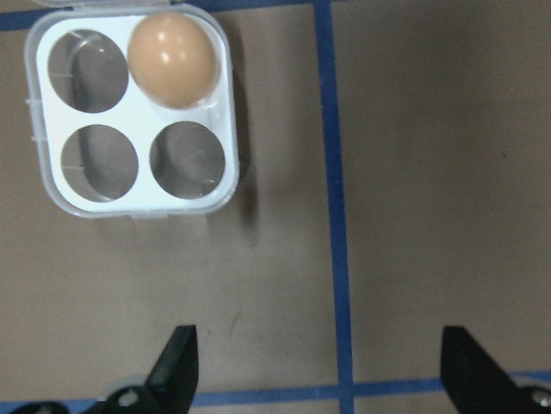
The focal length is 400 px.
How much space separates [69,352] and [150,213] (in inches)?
4.80

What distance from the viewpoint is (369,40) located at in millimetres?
234

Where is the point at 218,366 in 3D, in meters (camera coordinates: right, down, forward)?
(-0.040, 0.106, 0.264)

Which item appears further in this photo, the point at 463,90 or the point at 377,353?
the point at 377,353

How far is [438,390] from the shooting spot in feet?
0.872

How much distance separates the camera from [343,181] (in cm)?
24.5

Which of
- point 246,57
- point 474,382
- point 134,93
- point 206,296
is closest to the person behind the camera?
point 474,382

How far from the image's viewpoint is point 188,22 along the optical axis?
0.185m

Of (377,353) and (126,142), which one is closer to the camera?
(126,142)

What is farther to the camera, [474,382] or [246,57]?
[246,57]

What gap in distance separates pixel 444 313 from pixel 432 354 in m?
0.029

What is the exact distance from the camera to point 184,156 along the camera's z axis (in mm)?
239

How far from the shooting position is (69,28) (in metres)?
0.204

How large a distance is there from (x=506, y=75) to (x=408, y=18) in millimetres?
68

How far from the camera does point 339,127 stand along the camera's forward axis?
0.790 feet

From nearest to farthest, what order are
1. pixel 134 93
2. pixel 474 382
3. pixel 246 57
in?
pixel 474 382
pixel 134 93
pixel 246 57

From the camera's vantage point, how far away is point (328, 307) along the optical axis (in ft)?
0.845

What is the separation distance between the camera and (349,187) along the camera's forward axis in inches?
9.68

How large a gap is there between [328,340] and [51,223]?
192 millimetres

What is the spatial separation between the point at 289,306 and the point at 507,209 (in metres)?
0.149

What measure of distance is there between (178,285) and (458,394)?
0.178 m

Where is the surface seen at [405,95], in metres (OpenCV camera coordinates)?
(0.075, -0.067, 0.238)

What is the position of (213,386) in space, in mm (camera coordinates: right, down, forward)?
(-44, 120, 266)
